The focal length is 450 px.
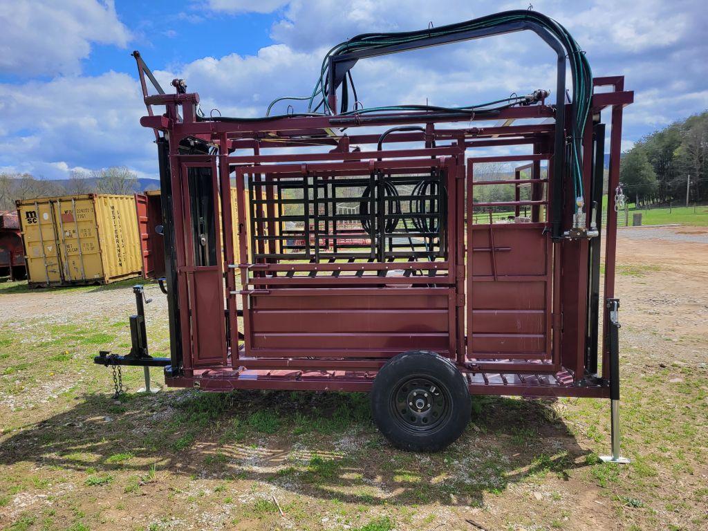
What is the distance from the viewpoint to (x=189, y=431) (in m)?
4.46

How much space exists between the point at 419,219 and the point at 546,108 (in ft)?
4.93

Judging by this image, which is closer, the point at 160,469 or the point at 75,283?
the point at 160,469

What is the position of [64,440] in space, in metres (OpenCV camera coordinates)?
(-2.83, 1.71, 4.39)

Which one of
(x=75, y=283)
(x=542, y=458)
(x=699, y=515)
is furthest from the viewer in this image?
(x=75, y=283)

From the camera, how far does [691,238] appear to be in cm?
2245

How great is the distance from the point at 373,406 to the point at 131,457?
223cm

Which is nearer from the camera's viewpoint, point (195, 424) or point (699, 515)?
point (699, 515)

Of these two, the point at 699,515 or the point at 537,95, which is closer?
the point at 699,515

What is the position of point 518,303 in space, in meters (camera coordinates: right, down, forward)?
(1.50, 0.35, 4.09)

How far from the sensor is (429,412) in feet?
12.9

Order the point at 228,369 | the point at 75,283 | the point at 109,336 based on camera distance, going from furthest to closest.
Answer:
the point at 75,283, the point at 109,336, the point at 228,369

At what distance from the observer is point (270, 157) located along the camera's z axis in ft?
13.5

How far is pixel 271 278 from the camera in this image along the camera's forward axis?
4.32 m

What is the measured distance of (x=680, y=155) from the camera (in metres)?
52.1

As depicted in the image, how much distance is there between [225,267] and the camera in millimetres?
4418

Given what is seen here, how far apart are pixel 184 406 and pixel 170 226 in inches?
82.8

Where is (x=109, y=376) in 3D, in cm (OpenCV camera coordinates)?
(-331, 150, 609)

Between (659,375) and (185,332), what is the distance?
5598 millimetres

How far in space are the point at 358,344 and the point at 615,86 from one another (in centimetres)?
314

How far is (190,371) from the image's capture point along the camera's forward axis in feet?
14.7

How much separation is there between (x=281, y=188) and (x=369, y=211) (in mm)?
1104

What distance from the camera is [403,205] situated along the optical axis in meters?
4.80
